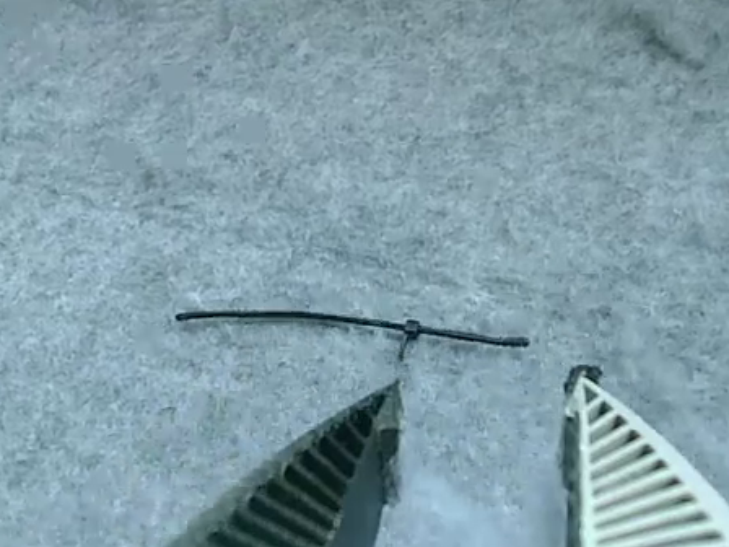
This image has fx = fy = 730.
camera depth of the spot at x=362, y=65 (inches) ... 11
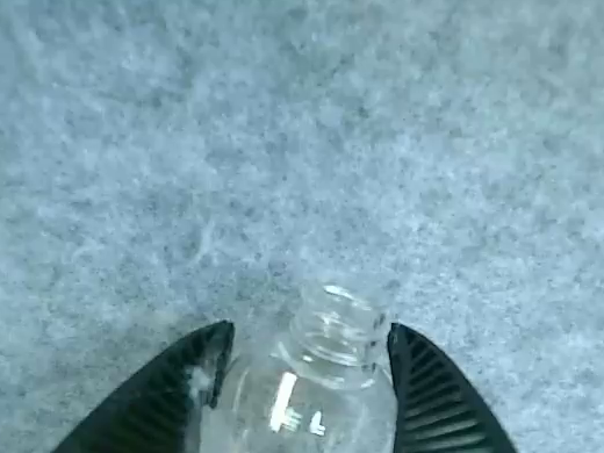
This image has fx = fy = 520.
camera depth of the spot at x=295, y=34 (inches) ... 4
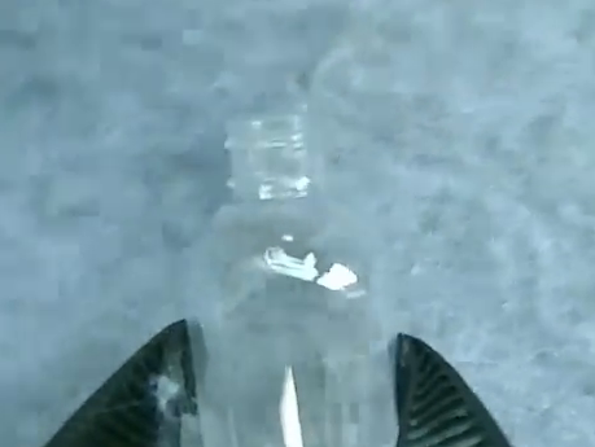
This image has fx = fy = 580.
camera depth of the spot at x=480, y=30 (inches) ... 5
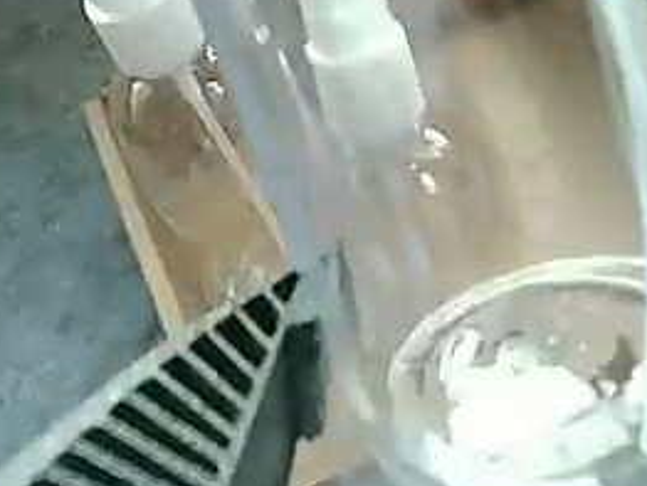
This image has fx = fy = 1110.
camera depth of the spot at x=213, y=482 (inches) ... 4
